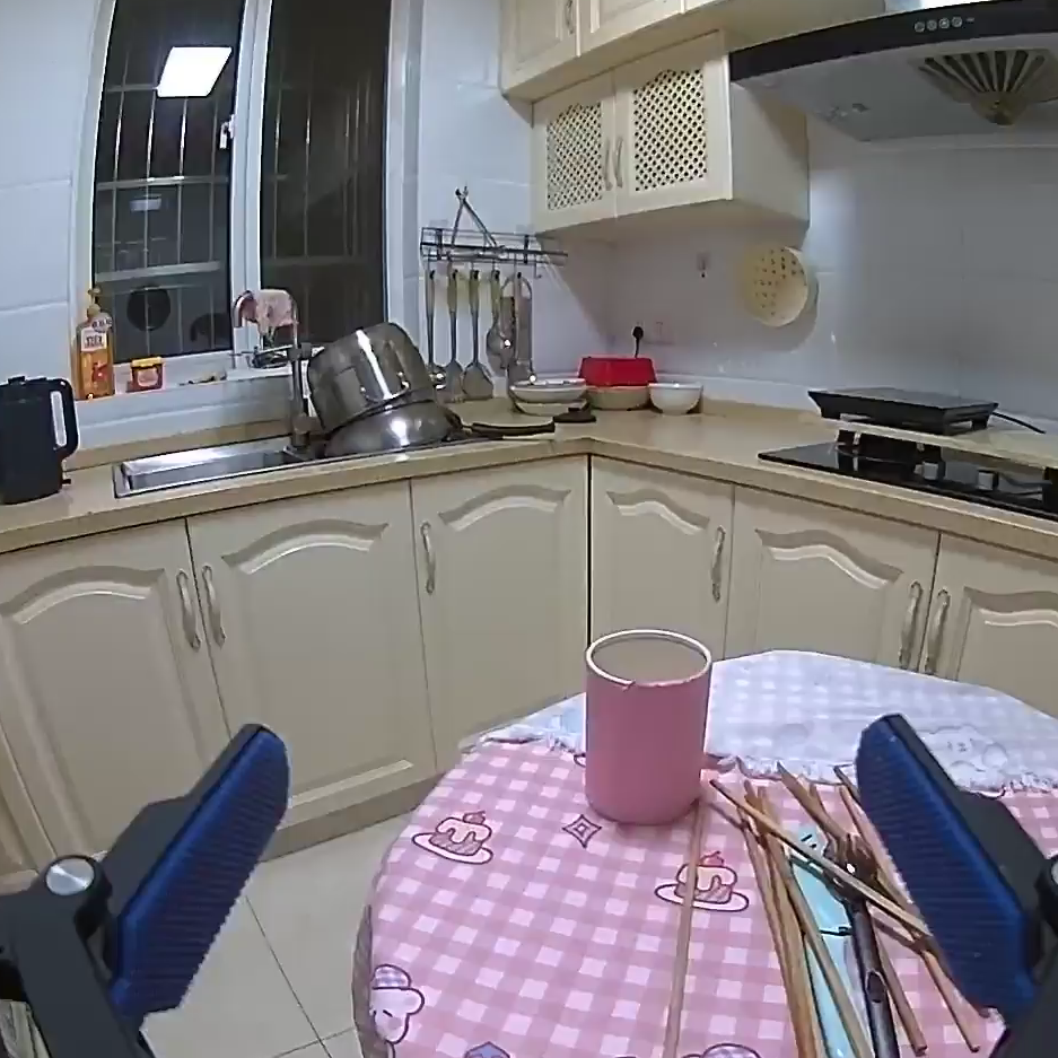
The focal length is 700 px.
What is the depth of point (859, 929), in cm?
31.2
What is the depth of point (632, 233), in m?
1.90
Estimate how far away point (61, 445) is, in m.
1.06
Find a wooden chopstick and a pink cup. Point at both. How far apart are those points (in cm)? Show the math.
Wooden chopstick: at (685, 919), depth ≈ 34.2 cm
Pink cup: at (648, 771), depth ≈ 41.9 cm
Gap across the image ≈ 6.7 cm
Depth gap = 41.9 − 34.2 = 7.7 cm
Straight-line distance = √(gap across the image² + depth gap²) = √(6.7² + 7.7²) = 10.2 cm
